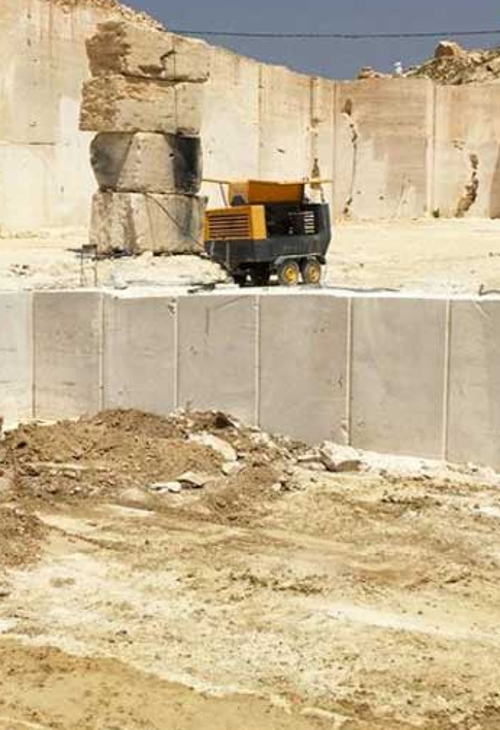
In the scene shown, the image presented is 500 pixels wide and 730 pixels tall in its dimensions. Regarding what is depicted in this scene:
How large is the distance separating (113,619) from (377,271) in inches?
423

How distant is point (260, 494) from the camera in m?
8.10

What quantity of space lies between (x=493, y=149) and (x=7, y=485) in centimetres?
1981

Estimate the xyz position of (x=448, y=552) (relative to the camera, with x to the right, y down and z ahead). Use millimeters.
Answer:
(1173, 1108, 6817)

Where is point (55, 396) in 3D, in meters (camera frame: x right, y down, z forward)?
(-1.75, 0.28, 10.47)

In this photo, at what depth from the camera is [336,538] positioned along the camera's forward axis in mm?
7190

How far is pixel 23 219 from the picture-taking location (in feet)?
61.0

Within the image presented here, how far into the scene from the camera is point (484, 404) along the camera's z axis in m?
8.48

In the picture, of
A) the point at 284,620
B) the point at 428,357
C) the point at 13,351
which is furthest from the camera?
the point at 13,351

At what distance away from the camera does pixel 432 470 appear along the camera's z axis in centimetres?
856

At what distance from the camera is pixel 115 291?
408 inches

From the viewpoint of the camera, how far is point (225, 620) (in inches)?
226

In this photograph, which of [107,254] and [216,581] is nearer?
[216,581]

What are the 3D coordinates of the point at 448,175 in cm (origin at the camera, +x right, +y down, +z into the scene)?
(442, -421, 2558)

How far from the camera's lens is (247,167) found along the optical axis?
74.1ft

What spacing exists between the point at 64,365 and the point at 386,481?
3.41 meters

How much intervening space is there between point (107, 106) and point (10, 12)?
12.9 feet

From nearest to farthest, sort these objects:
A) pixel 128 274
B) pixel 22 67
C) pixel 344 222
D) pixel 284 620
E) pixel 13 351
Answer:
pixel 284 620, pixel 13 351, pixel 128 274, pixel 22 67, pixel 344 222

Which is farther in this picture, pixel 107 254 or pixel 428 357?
pixel 107 254

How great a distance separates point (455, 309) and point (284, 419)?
174 centimetres

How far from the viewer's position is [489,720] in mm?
4606

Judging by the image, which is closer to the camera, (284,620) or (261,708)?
(261,708)

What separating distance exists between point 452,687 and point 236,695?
3.02ft
